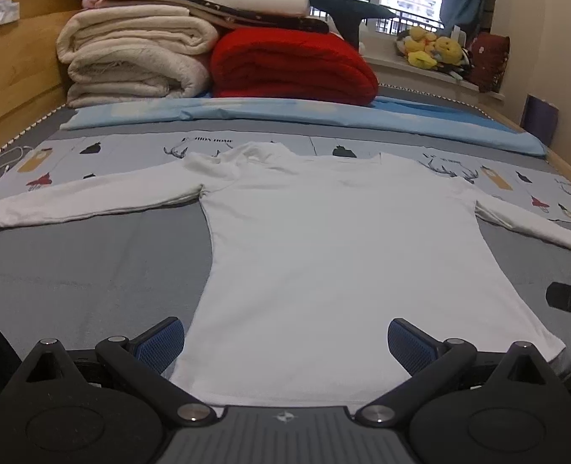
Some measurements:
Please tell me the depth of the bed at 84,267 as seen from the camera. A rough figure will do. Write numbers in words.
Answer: thirty-seven centimetres
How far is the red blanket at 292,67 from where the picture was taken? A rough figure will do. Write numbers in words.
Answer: ninety-two centimetres
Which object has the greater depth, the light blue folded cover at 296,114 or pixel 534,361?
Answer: the light blue folded cover at 296,114
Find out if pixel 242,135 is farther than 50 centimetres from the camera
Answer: yes
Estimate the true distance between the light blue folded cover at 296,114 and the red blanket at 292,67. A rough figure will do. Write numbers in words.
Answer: twenty centimetres
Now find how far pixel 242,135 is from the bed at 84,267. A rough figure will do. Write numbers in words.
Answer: fifty centimetres
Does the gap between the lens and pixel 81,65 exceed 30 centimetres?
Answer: yes
